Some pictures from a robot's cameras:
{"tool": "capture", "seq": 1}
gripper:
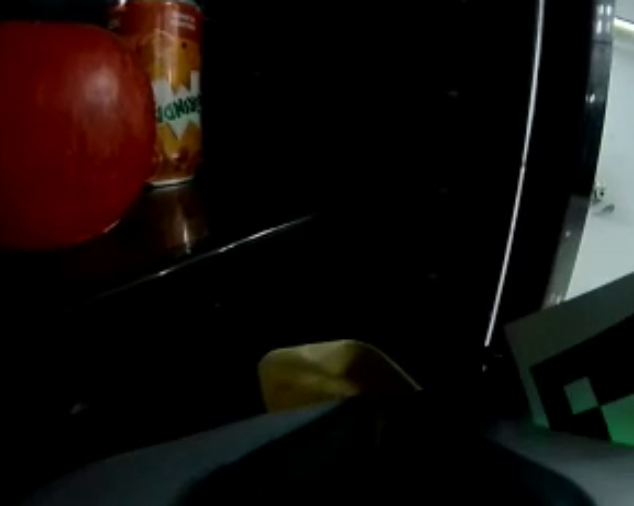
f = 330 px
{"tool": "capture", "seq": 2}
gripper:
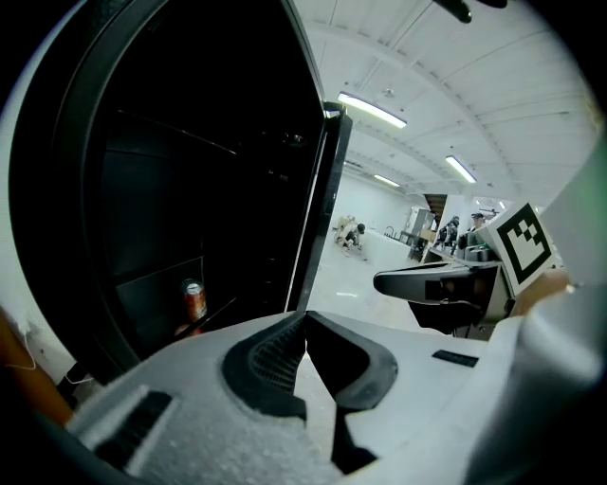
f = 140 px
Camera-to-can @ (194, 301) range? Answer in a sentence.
The camera sees the can @ (194, 301) at a depth of 0.267 m.
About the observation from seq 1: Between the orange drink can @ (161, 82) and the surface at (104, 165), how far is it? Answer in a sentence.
The surface at (104, 165) and the orange drink can @ (161, 82) sit about 0.101 m from each other.
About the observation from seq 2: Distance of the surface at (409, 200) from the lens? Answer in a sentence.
The surface at (409, 200) has a depth from the camera of 4.756 m.
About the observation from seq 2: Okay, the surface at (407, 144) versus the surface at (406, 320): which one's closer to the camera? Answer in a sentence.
Checking the surface at (407, 144) against the surface at (406, 320), the one with less depth is the surface at (406, 320).
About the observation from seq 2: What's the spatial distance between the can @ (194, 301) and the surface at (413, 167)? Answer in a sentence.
The distance separating the can @ (194, 301) and the surface at (413, 167) is roughly 4.982 m.
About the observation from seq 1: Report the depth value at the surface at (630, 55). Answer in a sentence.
The estimated depth of the surface at (630, 55) from the camera is 2.903 m.
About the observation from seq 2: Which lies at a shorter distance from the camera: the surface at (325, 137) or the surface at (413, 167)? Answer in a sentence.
Of the surface at (325, 137) and the surface at (413, 167), the one in front from the camera's view is the surface at (325, 137).
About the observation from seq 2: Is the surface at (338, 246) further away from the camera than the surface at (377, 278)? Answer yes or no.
yes
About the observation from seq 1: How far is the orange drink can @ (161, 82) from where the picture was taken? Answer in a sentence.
Measured from the camera, the orange drink can @ (161, 82) is 0.157 m away.
